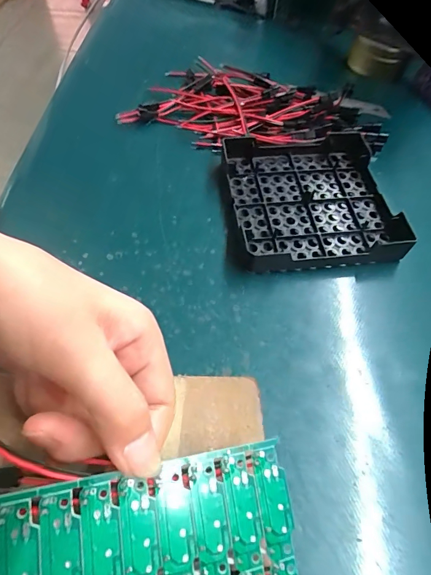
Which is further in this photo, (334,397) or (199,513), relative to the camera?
(334,397)

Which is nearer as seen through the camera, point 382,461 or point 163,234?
point 382,461

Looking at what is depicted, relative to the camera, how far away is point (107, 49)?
2.236 ft

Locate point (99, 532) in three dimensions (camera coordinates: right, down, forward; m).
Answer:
(-0.043, 0.092, 0.142)

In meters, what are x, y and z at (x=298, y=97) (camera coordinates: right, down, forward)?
(0.072, -0.165, 0.327)

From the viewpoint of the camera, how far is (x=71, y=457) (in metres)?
0.151

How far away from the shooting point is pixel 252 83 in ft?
1.148

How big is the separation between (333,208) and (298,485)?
18.8 centimetres

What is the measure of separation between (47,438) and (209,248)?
15.8 cm

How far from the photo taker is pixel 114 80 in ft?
2.480

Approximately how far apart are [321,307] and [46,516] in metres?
0.184

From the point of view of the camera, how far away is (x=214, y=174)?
300 millimetres

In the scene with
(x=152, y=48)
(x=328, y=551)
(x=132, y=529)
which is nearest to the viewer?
(x=132, y=529)

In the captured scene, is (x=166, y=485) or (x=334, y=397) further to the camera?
(x=334, y=397)

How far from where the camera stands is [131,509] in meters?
0.147

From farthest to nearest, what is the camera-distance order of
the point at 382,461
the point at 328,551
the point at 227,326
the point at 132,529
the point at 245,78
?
the point at 245,78, the point at 227,326, the point at 382,461, the point at 328,551, the point at 132,529

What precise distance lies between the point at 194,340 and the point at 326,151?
0.194 m

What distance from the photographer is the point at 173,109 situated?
0.335 meters

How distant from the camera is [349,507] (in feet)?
0.607

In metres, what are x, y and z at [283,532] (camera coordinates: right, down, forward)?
(0.029, 0.102, 0.158)

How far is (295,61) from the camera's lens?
1.450ft

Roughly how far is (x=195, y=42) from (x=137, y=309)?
455mm

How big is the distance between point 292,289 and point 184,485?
142 mm
